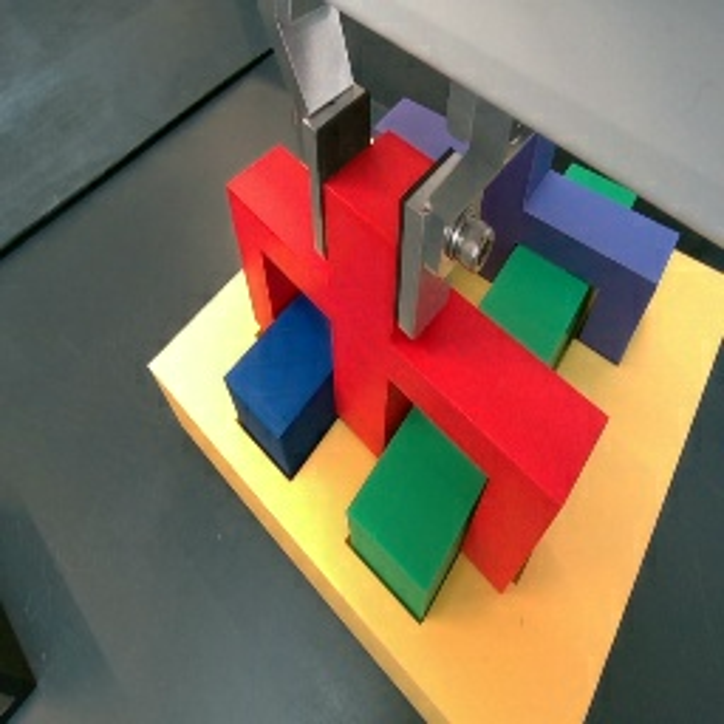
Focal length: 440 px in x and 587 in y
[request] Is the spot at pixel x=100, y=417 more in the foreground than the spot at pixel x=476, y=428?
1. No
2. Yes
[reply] 1. No
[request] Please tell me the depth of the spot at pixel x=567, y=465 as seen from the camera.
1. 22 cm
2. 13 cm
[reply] 2. 13 cm
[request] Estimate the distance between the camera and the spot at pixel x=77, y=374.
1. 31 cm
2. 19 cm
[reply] 1. 31 cm
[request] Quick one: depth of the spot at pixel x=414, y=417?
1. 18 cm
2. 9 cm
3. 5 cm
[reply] 1. 18 cm
